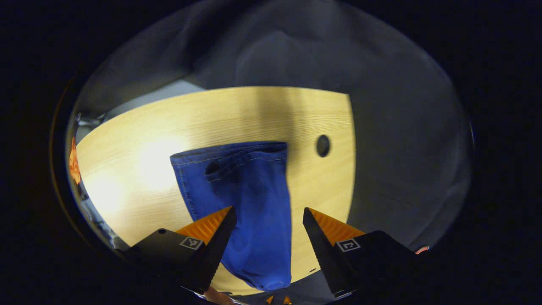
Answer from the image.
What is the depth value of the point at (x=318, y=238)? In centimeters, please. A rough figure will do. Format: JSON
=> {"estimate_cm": 9}
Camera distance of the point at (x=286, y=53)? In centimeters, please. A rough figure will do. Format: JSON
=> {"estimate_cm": 27}
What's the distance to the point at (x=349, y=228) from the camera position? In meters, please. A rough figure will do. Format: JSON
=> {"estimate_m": 0.09}
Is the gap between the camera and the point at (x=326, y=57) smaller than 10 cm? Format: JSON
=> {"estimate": false}
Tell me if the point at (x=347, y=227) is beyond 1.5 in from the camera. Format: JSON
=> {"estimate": true}
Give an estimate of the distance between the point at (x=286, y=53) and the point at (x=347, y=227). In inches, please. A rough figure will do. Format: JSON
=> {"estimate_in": 17}
